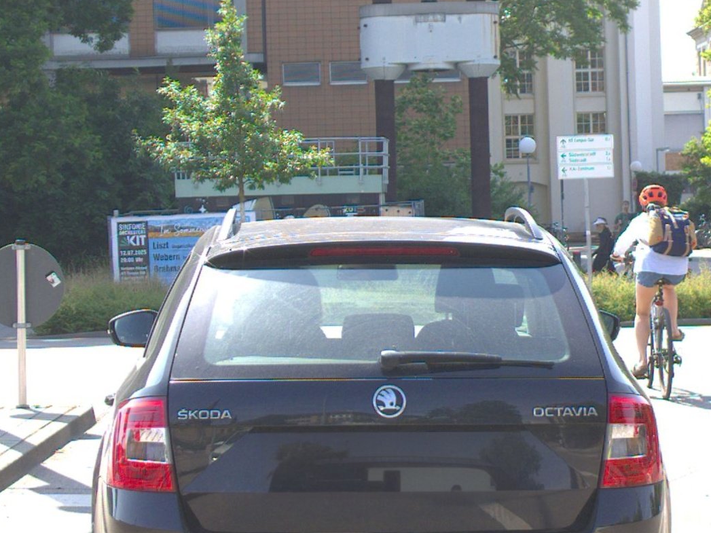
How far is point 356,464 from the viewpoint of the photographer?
6.31 metres

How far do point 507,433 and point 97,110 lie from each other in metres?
49.7

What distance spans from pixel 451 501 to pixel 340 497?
0.31 m

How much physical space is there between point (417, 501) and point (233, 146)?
1468 inches

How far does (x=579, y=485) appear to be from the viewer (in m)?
6.26

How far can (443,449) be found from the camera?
6.29 m

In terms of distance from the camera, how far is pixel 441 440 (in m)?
6.27

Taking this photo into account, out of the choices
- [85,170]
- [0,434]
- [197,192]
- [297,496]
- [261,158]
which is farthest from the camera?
[85,170]

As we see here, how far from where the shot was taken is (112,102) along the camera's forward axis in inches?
2494

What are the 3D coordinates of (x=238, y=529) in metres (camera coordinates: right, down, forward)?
(-0.32, 0.71, 6.30)

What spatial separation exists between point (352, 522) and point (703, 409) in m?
11.1

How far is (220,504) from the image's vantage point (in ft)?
20.4

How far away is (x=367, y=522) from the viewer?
613 centimetres

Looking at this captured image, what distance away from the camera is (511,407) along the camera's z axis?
6.30 metres

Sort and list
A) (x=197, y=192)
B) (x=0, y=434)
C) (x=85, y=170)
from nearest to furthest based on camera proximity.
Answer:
(x=0, y=434), (x=197, y=192), (x=85, y=170)

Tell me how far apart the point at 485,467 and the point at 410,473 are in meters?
0.24

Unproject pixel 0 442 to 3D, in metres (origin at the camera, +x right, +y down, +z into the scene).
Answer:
(-2.14, 1.05, 14.07)

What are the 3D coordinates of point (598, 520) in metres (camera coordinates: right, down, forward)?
(0.67, 0.69, 6.38)

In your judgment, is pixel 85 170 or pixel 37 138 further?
pixel 85 170

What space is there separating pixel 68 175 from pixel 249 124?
12.9 metres

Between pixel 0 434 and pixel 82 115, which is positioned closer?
pixel 0 434

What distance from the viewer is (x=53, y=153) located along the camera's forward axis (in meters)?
54.5

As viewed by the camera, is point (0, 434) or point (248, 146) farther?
point (248, 146)
